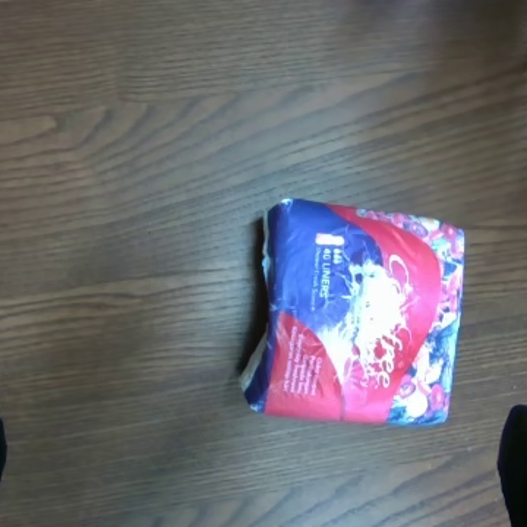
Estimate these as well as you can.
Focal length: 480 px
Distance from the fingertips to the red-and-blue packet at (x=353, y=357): 20cm.
